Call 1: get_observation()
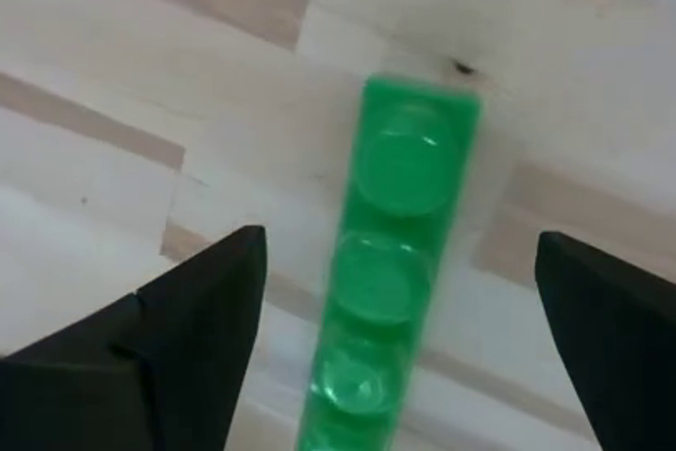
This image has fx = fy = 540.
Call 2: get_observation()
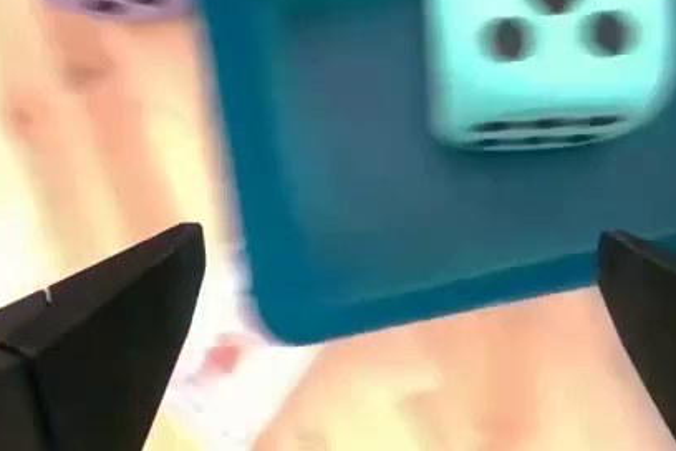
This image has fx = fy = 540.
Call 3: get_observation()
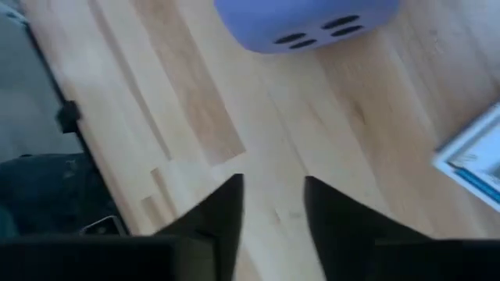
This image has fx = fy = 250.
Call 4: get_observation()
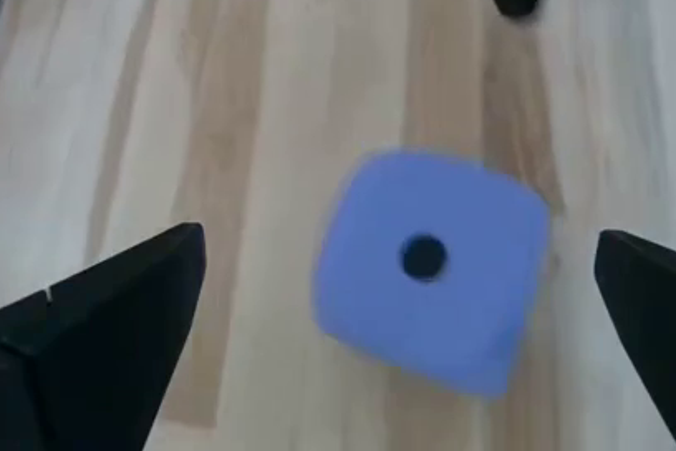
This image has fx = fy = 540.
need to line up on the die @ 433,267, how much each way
right: 1.8 cm, then down: 4.8 cm

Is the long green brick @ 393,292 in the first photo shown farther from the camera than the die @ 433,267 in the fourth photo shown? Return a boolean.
false

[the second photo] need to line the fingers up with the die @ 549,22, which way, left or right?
right

